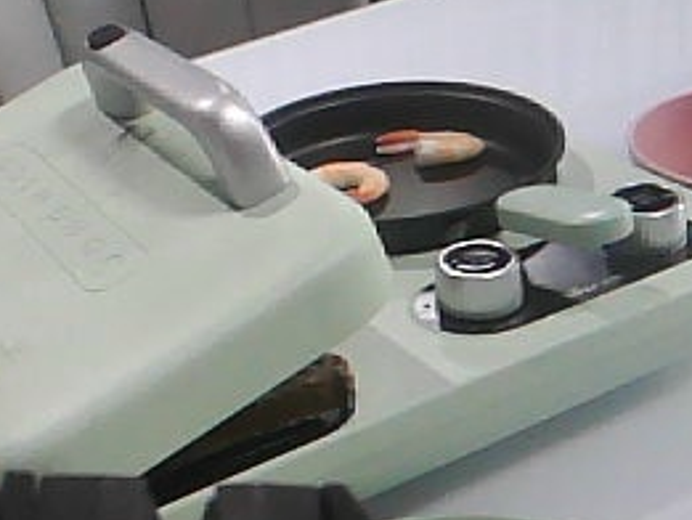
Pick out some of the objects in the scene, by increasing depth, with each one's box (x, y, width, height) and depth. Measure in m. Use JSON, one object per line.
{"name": "black frying pan", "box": [262, 82, 303, 173], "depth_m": 0.611}
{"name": "toy shrimp", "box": [313, 162, 77, 45], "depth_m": 0.637}
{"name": "toy shrimp", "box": [374, 130, 111, 37], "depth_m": 0.655}

